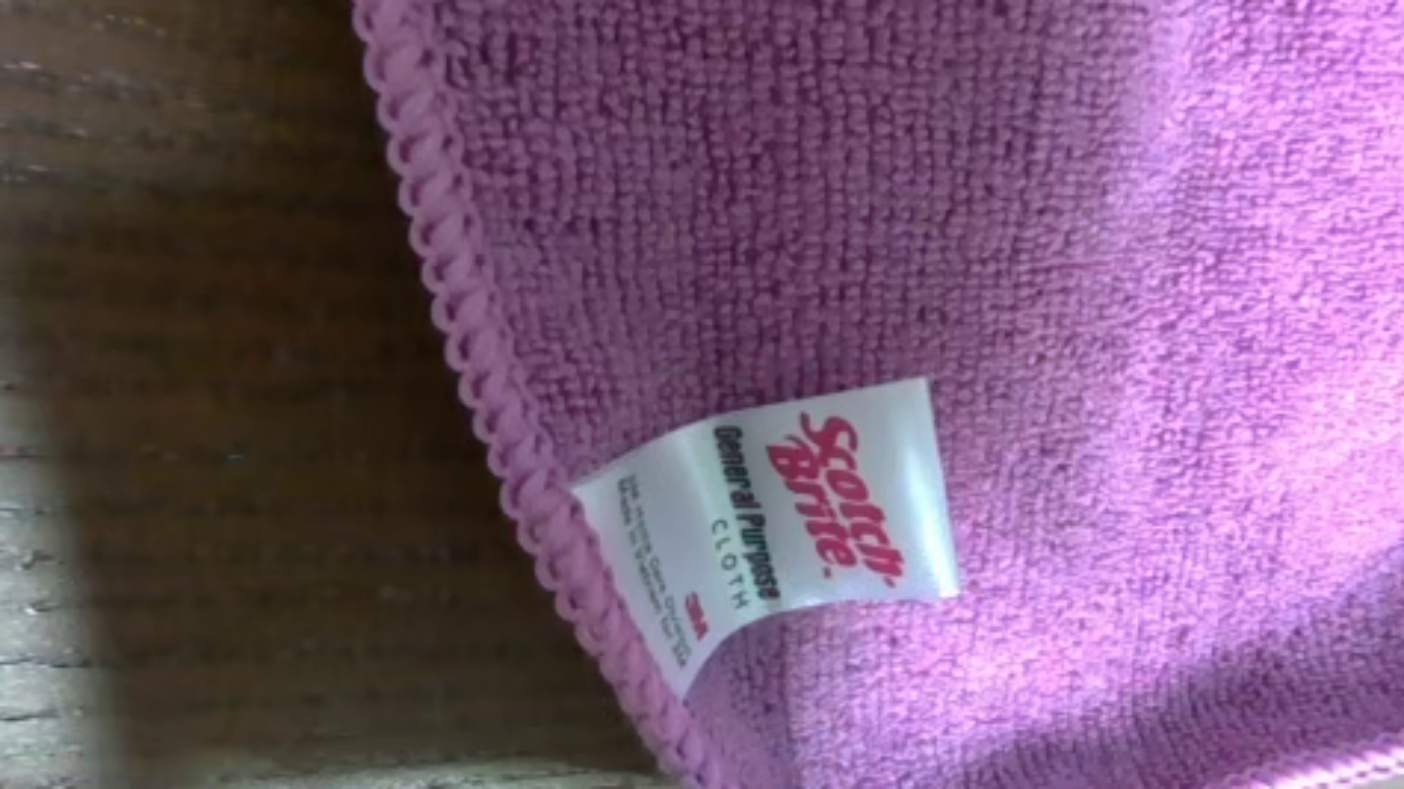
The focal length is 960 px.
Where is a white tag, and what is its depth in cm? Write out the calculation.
Location: (767, 515)
Edge pixels: (618, 584), (937, 467)
Size in the image = sqrt((937 - 618)^2 + (584 - 467)^2) = 340 px
True size ≈ 3.2 cm
Distance = focal length * true size / size in the image = 960 * 3.2 / 340 = 9.0 cm
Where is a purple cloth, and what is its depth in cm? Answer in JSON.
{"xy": [1248, 223], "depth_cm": 10.0}
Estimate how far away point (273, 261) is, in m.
0.072
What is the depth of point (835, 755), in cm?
10.4
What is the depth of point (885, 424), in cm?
8.8
